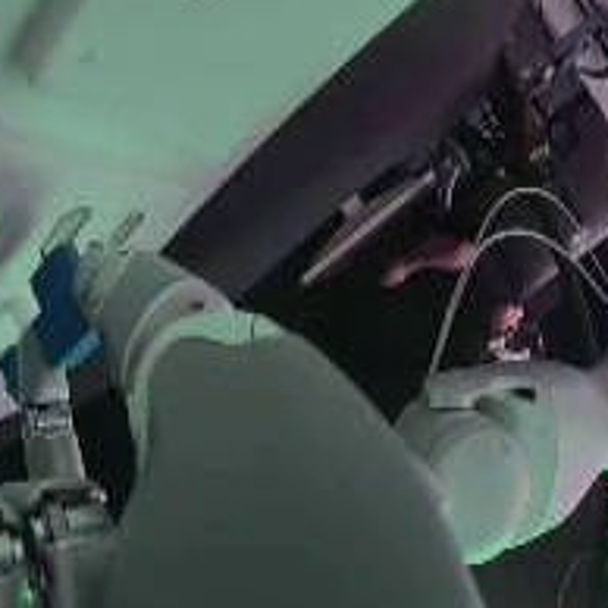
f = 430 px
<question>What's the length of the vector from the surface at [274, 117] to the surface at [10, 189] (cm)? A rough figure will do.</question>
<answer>Just about 13 cm.</answer>
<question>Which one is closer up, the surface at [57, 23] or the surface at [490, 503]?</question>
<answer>I'd say the surface at [57, 23].</answer>
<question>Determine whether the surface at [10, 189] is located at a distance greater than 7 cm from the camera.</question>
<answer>yep</answer>
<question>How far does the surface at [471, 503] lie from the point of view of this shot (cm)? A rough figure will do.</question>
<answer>Around 24 cm.</answer>
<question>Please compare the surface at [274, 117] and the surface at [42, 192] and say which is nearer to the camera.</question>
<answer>Going with the surface at [42, 192].</answer>
